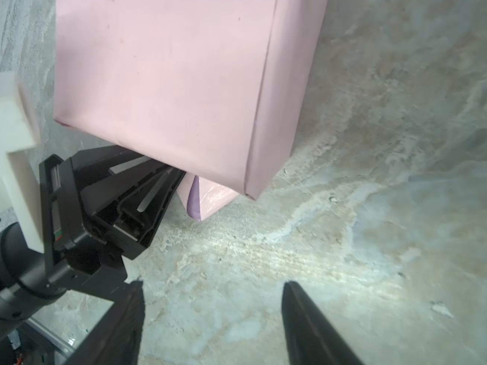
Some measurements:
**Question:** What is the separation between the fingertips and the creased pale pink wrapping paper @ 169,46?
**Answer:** about 10.7 centimeters

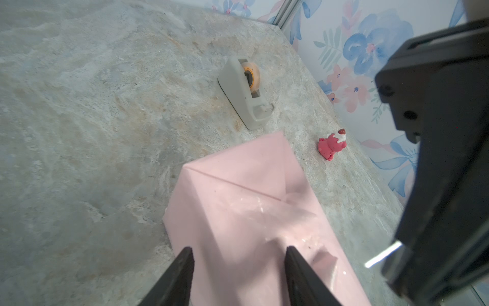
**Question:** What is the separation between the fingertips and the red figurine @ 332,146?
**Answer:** about 33.4 centimeters

